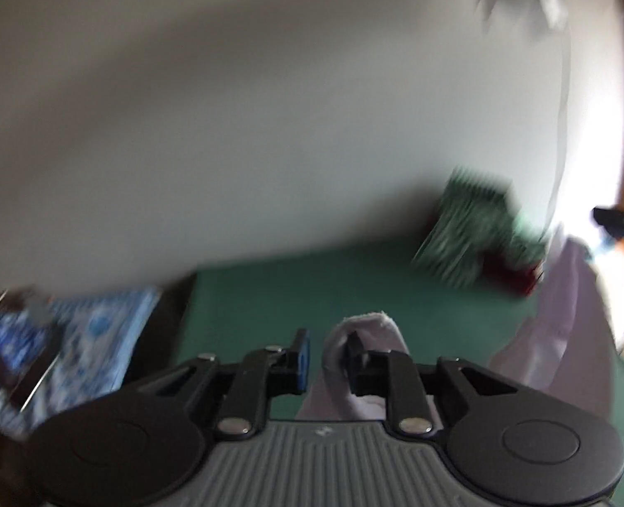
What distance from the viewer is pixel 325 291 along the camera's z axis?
60.5 centimetres

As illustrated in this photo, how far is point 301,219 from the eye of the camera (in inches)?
29.01

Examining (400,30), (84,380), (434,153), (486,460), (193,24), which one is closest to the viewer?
(486,460)

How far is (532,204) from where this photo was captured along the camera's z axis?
0.836 meters

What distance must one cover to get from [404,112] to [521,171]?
0.450 meters

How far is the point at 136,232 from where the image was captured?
0.670 meters

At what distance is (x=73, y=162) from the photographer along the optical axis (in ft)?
1.827

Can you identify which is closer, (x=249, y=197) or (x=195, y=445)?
(x=195, y=445)

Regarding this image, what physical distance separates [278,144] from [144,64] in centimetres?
36.8

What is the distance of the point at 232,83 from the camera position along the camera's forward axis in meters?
0.571

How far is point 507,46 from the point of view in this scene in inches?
23.36

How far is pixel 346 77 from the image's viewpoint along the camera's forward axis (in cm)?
60.5

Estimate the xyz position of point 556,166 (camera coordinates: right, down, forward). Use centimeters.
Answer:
(83.3, -30.8, 78.7)

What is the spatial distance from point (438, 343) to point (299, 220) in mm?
430

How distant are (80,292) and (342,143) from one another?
0.814 meters

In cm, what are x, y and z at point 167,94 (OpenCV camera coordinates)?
(-31.4, -34.4, 55.2)

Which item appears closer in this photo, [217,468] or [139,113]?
[217,468]

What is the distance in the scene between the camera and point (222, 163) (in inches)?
25.49

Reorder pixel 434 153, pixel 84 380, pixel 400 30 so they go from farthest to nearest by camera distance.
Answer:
pixel 434 153 → pixel 400 30 → pixel 84 380

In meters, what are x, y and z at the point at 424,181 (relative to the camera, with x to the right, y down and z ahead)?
(0.289, -0.187, 0.746)

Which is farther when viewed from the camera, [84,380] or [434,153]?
[434,153]

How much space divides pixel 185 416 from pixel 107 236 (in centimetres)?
77.3

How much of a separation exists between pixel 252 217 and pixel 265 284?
0.170 m
